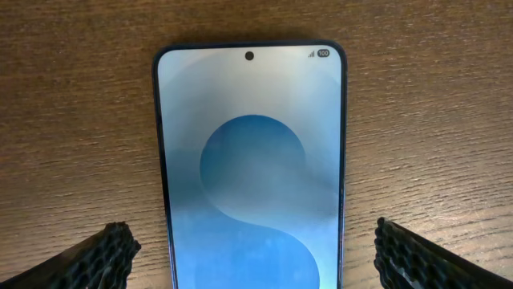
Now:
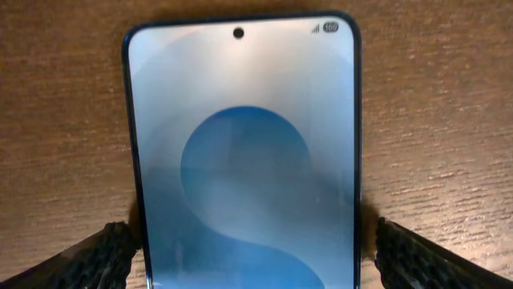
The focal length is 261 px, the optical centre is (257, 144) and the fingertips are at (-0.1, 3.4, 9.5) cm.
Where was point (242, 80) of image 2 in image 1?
[252, 94]
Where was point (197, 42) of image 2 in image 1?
[216, 62]
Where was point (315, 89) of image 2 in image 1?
[310, 102]
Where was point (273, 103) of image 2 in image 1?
[277, 113]
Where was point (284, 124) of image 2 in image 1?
[285, 129]
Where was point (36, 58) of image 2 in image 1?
[52, 74]
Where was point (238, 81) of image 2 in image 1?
[249, 95]
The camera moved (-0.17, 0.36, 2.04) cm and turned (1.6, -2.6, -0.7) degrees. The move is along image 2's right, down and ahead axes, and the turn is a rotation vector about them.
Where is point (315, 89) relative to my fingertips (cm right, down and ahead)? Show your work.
Match in image 1: (310, 102)
Lens distortion: small
Without the rotation = (310, 102) rotated by (-1.6, 2.6, 0.7) degrees = (323, 110)
Parallax in y = 110 - 89 = 21 px
Pixels from centre = 110 - 144 = -34 px
Depth = (focal length · move down - pixels from centre · move ahead) / parallax = (261 · 0.36 - (-34) · 2.04) / 21 = (93.96 - (-69.36)) / 21 = 163.32 / 21 = 7.8 cm
Right of the camera = (x - centre x) · depth / focal length = (315 - 257) · 7.8 / 261 = 1.7 cm
Down from the camera = (y - centre y) · depth / focal length = (89 - 144) · 7.8 / 261 = -1.6 cm
From the fingertips = (right, down, depth) - fingertips = (1.7, -1.6, 7.8) - (-0.1, 3.4, 9.5) = (1.8, -5.0, -1.7) cm
Between the fingers? no
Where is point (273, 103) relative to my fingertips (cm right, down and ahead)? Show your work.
Match in image 1: (277, 113)
Lens distortion: small
Without the rotation = (277, 113) rotated by (-1.6, 2.6, 0.7) degrees = (289, 121)
Parallax in y = 121 - 103 = 18 px
Pixels from centre = 121 - 144 = -23 px
Depth = (focal length · move down - pixels from centre · move ahead) / parallax = (261 · 0.36 - (-23) · 2.04) / 18 = (93.96 - (-46.92)) / 18 = 140.88 / 18 = 7.8 cm
Right of the camera = (x - centre x) · depth / focal length = (273 - 257) · 7.8 / 261 = 0.5 cm
Down from the camera = (y - centre y) · depth / focal length = (103 - 144) · 7.8 / 261 = -1.2 cm
From the fingertips = (right, down, depth) - fingertips = (0.5, -1.2, 7.8) - (-0.1, 3.4, 9.5) = (0.6, -4.6, -1.7) cm
Between the fingers? no
